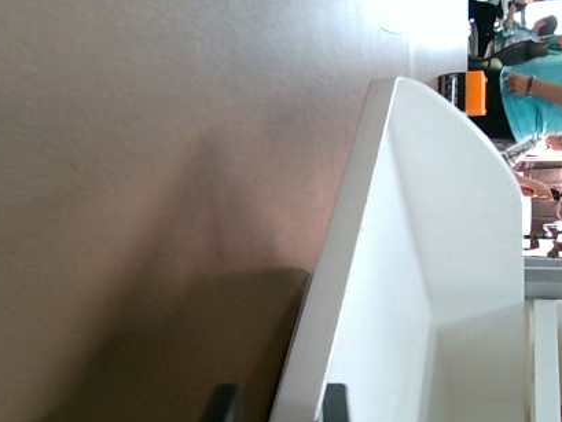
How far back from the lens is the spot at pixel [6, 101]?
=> About 153 mm from the camera.
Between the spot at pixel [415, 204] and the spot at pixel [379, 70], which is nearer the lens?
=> Should be the spot at pixel [415, 204].
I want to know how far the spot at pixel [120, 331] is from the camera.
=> Roughly 195 mm from the viewpoint.
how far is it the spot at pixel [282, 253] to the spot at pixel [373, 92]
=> Best guess: 130 mm.
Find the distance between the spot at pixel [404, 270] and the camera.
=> Close to 301 mm.
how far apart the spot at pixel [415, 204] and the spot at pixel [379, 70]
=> About 282 mm, straight-line.
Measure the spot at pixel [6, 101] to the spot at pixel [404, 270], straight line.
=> approx 218 mm
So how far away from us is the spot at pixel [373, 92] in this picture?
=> It's about 227 mm away.
